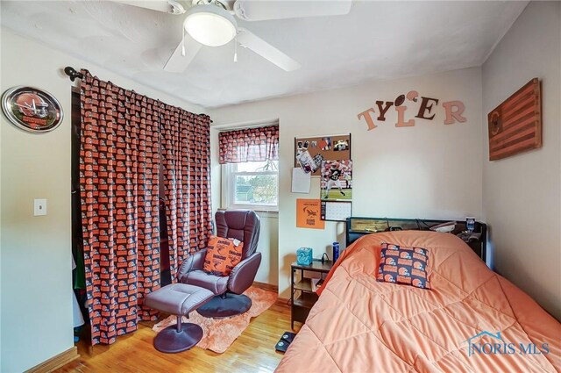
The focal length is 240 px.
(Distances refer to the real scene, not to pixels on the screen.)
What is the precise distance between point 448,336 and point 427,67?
6.85 ft

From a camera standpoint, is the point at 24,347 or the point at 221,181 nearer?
the point at 24,347

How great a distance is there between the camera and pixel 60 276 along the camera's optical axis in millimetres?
1854

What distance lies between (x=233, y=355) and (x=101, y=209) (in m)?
1.63

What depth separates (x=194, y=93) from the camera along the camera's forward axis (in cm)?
273

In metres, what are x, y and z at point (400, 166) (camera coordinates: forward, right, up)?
(2.32, 1.16, 0.20)

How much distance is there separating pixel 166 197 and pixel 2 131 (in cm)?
130

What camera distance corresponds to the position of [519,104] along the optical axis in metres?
1.49

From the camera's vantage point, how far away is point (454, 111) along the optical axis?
2.16m

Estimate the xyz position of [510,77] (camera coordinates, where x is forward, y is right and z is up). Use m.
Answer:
(1.62, 1.57, 0.74)

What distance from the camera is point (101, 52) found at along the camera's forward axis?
1.87 meters

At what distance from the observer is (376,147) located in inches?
94.9

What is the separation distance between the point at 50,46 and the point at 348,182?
2.72 meters

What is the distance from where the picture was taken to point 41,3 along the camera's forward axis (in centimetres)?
138

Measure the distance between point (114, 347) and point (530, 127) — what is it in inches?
131

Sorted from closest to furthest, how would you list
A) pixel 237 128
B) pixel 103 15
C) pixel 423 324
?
1. pixel 423 324
2. pixel 103 15
3. pixel 237 128

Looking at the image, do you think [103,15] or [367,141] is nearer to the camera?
[103,15]

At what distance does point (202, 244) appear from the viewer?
304 centimetres

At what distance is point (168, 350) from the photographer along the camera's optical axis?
192cm

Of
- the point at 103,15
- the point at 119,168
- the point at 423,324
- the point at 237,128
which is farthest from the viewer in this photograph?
the point at 237,128

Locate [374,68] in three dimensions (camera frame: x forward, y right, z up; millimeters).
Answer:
(2137, 843, 1058)

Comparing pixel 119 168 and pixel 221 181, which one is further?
pixel 221 181

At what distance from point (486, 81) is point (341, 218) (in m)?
1.71
